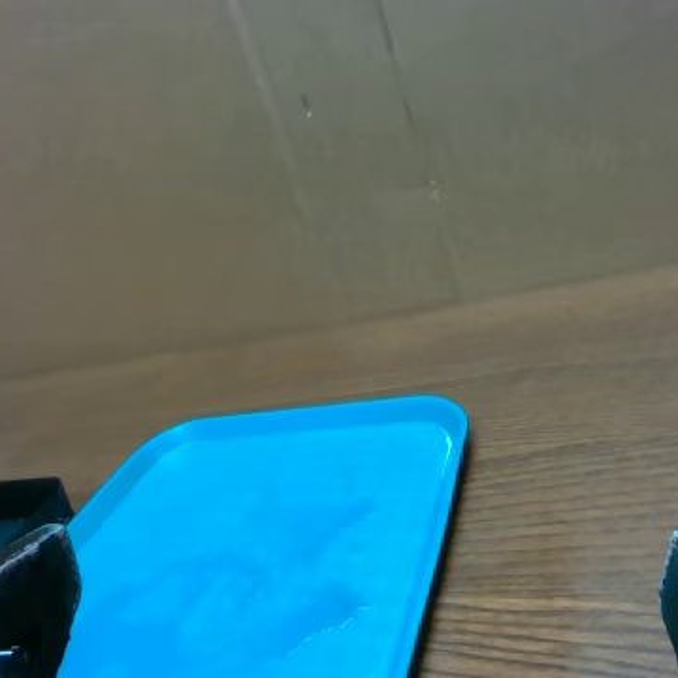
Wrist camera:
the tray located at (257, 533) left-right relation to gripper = left
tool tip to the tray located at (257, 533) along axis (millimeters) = 241
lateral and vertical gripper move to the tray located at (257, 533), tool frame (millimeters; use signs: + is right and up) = [-75, -215]
